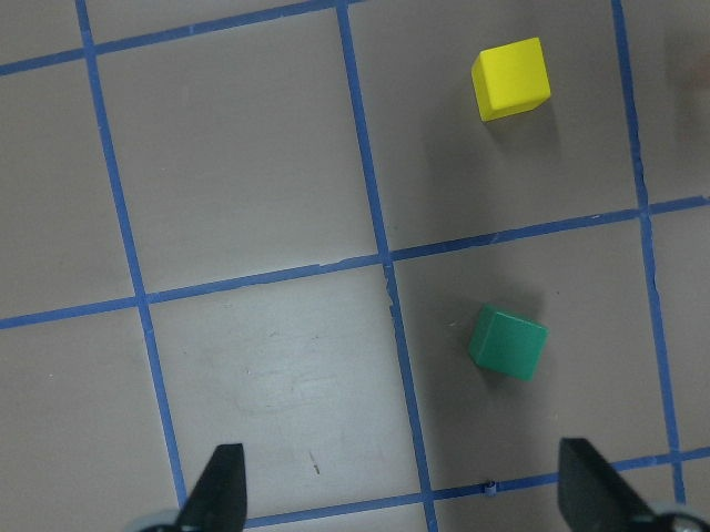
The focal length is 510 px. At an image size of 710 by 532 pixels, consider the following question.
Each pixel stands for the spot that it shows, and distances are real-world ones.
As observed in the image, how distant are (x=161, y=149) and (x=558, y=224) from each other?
374 mm

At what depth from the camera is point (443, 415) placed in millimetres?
490

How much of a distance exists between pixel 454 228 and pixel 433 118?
103 millimetres

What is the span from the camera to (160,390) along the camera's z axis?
1.635 ft

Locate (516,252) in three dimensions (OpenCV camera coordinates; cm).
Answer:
(14.6, -1.5, 47.6)

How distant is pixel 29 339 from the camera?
0.498 metres

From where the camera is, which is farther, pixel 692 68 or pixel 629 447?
pixel 629 447

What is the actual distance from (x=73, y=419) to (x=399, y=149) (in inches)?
16.14

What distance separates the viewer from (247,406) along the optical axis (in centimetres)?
49.7

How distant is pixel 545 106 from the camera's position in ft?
1.524

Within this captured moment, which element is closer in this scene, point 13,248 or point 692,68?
point 692,68

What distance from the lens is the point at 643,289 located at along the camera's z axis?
47.5 cm

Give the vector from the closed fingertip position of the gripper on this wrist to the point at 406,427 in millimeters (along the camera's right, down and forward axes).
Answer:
(34, 95, 333)

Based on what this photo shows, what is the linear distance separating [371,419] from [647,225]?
0.313m

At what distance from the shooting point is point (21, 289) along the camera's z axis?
19.46 inches

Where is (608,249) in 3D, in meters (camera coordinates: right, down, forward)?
(0.230, -0.017, 0.473)

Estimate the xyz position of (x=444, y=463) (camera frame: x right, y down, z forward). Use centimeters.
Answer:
(8.3, 18.8, 49.4)

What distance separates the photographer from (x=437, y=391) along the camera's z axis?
19.25 inches

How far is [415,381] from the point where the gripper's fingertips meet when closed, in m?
0.335

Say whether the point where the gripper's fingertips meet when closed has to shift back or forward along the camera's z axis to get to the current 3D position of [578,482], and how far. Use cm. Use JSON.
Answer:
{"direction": "back", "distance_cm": 2.9}

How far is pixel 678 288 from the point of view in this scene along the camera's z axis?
1.554ft

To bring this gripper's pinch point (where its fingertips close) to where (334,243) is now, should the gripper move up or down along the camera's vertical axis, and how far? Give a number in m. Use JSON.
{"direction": "up", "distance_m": 0.081}

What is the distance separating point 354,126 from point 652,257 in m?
0.299

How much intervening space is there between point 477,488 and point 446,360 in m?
0.128
